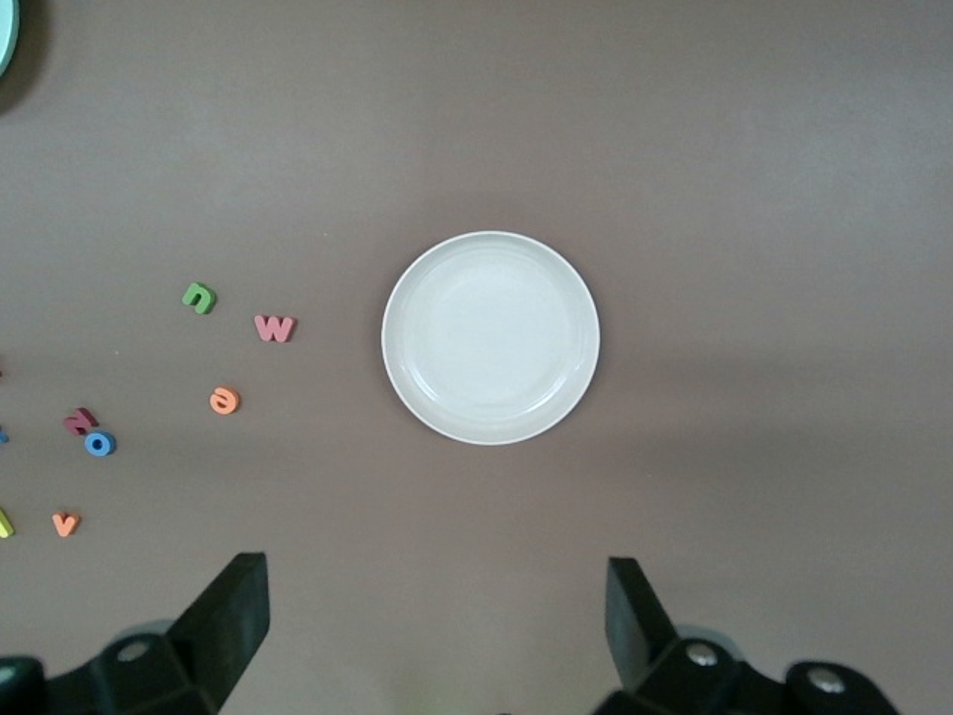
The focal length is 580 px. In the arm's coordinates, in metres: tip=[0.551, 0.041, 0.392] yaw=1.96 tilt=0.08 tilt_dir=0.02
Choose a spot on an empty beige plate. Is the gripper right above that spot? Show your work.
Empty beige plate: at (492, 338)
Where the gripper would land: (476, 345)
Offset right in the picture ≈ 0.015 m
Offset up in the picture ≈ 0.007 m
Picture right, in the arm's axes = (cos(yaw), sin(yaw)) = (cos(1.96), sin(1.96)) = (-0.379, 0.925)
Picture up, in the arm's axes = (-sin(yaw), cos(yaw)) = (-0.925, -0.379)
Move = offset right × picture right + offset up × picture up = 0.015 × (-0.379, 0.925) + 0.007 × (-0.925, -0.379) = (-0.012, 0.011) m
Target = tip + move = (0.551, 0.041) + (-0.012, 0.011) = (0.539, 0.052) m
Distance to move = √((-0.012)² + 0.011²) = 0.016 m
Lined up (within 0.02 m)? 0.016 < 0.02, so yes
